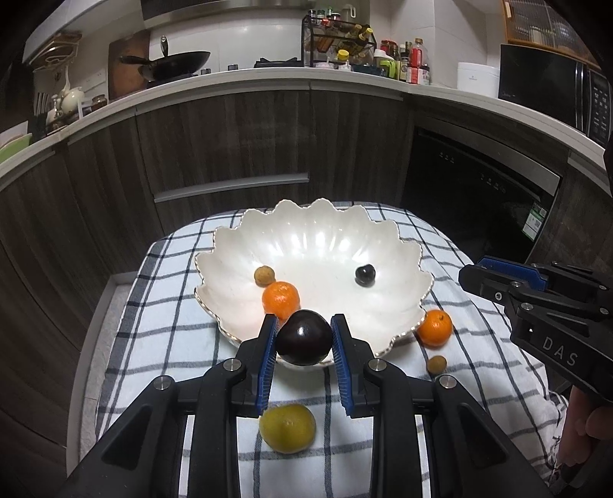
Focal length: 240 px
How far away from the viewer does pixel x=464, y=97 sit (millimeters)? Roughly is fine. 443
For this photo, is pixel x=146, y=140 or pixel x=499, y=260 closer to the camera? pixel x=499, y=260
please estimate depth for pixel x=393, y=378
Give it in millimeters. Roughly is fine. 65
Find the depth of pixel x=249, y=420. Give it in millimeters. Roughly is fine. 176
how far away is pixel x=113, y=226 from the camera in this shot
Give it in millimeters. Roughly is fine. 730
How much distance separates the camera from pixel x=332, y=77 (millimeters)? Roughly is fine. 609
